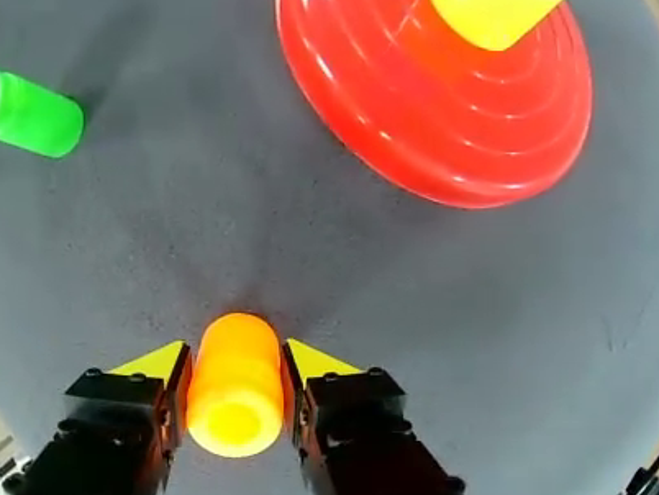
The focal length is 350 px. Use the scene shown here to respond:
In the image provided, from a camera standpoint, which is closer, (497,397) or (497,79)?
(497,79)

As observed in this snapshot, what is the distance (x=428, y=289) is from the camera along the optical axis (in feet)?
0.47

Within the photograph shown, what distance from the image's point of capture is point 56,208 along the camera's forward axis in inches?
4.63

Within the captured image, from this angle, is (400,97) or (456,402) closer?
(400,97)

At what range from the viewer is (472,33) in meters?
0.11

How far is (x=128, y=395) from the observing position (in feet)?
0.21

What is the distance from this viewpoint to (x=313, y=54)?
0.349 feet

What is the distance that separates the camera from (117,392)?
6.5 cm

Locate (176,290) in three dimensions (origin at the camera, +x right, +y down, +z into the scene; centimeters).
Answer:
(-6.1, 1.8, 12.9)

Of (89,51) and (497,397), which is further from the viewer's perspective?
(497,397)

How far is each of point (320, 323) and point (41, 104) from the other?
142 mm

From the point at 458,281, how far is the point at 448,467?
0.11m

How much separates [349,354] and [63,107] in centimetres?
16.0

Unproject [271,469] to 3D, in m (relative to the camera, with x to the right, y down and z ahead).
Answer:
(-0.021, 0.109, 0.142)

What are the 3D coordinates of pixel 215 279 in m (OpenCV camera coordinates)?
(-0.044, 0.013, 0.131)

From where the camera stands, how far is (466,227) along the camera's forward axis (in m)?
0.14

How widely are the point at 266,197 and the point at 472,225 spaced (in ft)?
0.29

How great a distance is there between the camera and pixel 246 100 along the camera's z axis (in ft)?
0.41

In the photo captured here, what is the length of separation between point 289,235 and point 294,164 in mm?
27

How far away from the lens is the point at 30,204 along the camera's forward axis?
4.52 inches

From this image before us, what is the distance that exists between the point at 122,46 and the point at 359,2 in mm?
105
